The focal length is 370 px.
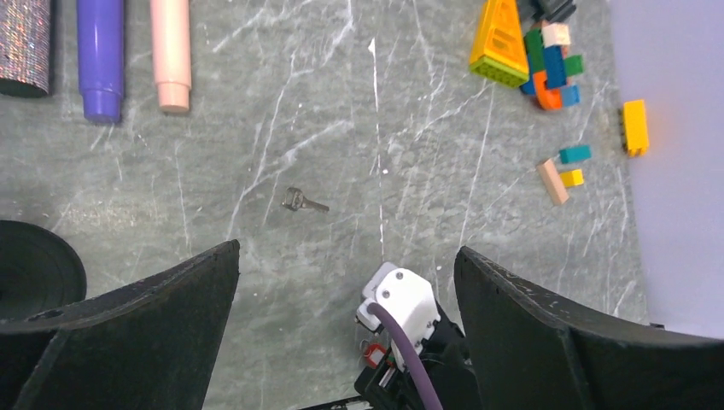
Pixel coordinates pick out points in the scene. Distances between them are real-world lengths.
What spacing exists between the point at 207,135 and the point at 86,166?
0.105 m

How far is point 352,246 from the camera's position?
424 mm

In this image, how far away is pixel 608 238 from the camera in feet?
2.217

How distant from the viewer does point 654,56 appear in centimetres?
74.8

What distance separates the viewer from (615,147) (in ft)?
2.401

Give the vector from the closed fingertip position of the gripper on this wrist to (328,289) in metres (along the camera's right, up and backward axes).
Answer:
(-0.030, -0.073, -0.254)

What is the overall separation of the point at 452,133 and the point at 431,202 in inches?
4.37

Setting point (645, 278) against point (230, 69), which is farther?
point (645, 278)

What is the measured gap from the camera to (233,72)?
1.261ft

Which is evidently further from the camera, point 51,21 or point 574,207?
point 574,207

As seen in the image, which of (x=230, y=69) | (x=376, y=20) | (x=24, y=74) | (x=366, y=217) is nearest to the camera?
(x=24, y=74)

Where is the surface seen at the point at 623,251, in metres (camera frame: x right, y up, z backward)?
(0.501, -0.084, -0.695)

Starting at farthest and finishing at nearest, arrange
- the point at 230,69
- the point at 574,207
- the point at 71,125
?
1. the point at 574,207
2. the point at 230,69
3. the point at 71,125

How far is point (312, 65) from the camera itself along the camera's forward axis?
43.0 cm

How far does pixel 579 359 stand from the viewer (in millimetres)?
64

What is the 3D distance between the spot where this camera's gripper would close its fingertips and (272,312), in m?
0.253

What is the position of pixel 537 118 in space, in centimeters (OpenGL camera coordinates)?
(29.9, 15.1, -62.0)

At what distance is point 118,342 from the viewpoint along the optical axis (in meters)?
0.075

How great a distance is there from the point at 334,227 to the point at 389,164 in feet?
0.366

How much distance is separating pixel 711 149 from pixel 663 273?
0.812 feet

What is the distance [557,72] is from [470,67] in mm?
139

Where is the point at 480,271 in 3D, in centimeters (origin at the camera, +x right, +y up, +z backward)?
(3.7, -2.0, -11.6)

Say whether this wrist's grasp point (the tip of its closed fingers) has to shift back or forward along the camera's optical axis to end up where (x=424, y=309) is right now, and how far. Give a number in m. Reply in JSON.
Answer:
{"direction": "forward", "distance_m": 0.149}

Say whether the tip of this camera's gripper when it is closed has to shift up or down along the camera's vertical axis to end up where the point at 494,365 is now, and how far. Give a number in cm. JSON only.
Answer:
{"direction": "down", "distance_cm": 2.7}

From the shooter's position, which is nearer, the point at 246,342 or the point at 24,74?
the point at 24,74

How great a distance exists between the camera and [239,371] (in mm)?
349

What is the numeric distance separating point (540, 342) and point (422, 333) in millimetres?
242
